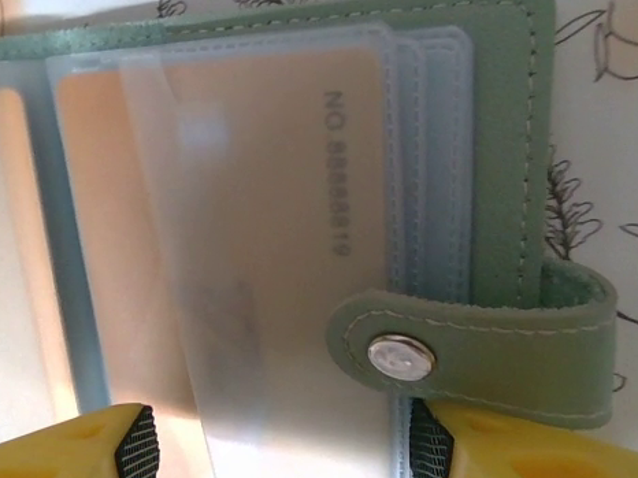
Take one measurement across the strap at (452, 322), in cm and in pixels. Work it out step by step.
True size ≈ 3.7 cm
Endpoints: (345, 301), (614, 354)
Size in pixels = sqrt((614 - 345)^2 + (354 - 301)^2) = 274 px
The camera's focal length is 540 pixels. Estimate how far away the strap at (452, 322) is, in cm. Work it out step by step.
Depth = focal length * true size / size in pixels = 540 * 3.7 / 274 = 7.3 cm
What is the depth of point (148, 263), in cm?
9.4
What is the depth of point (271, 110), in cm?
7.9
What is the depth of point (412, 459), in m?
0.092
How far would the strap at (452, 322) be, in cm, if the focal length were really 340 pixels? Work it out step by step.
Depth = focal length * true size / size in pixels = 340 * 3.7 / 274 = 4.6 cm
